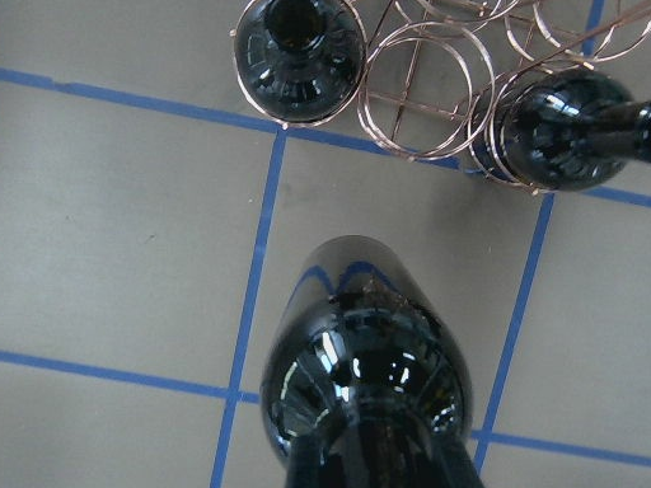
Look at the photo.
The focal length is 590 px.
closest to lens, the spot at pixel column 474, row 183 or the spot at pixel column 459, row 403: the spot at pixel column 459, row 403
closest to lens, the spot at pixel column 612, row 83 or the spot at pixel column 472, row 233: the spot at pixel column 612, row 83
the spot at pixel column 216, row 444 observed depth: 54 cm
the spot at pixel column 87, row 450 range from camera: 54 cm
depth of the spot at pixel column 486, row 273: 51 cm
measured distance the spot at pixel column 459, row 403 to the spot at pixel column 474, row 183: 34 cm
